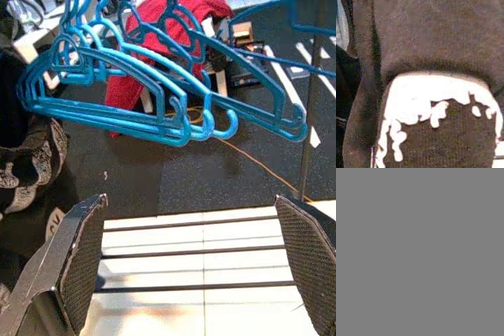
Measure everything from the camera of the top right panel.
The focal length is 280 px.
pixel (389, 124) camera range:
5.9 centimetres
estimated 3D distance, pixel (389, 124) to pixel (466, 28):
2.7 centimetres
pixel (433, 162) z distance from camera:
5.7 centimetres
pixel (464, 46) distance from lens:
6.3 centimetres
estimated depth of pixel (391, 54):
6.7 centimetres
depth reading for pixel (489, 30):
6.6 centimetres
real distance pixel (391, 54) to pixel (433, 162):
2.7 centimetres
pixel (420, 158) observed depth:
5.7 centimetres
